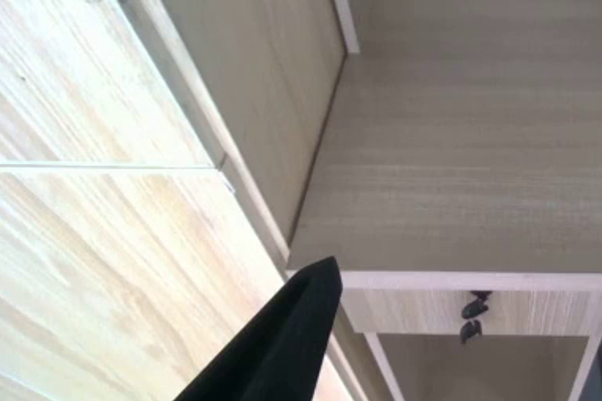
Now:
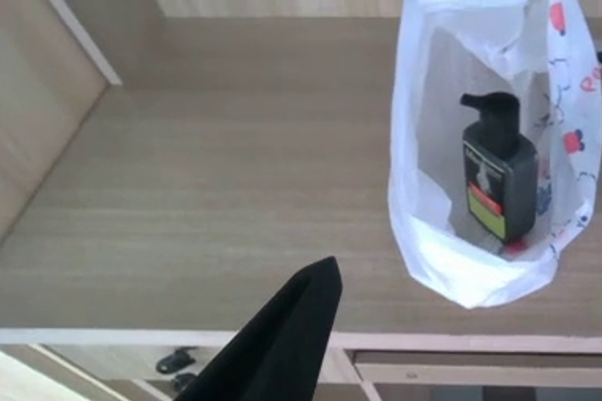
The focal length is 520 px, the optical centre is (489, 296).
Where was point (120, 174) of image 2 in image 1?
[392, 134]
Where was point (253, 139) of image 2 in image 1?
[506, 104]
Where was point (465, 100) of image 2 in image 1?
out of view
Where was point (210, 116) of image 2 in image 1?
[456, 82]
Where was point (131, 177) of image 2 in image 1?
[403, 137]
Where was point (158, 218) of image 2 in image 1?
[445, 173]
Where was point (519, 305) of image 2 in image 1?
out of view
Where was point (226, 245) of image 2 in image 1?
[521, 198]
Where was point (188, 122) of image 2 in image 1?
[437, 87]
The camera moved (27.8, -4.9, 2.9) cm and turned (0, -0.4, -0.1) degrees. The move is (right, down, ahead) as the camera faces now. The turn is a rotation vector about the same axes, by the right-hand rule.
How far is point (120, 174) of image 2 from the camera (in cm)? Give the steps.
In image 1: (392, 134)
Lens distortion: small
With the camera's turn undone = (392, 134) rotated by (0, 0.4, 0.1) degrees = (396, 134)
Parallax in x = 396 - 120 = 276 px
Pixels from centre = 396 - 489 = -93 px
Depth = (focal length * move right - pixels from centre * move ahead) / parallax = (520 * 27.8 - (-93) * 2.9) / 276 = (14456 - (-269.7)) / 276 = 14725.7 / 276 = 53.4 cm
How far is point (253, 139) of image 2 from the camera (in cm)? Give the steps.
In image 1: (506, 104)
Lens distortion: small
With the camera's turn undone = (506, 104) rotated by (0, 0.4, 0.1) degrees = (510, 104)
Parallax in x = 510 - 253 = 257 px
Pixels from centre = 510 - 489 = 21 px
Depth = (focal length * move right - pixels from centre * move ahead) / parallax = (520 * 27.8 - 21 * 2.9) / 257 = (14456 - 60.9) / 257 = 14395.1 / 257 = 56.0 cm
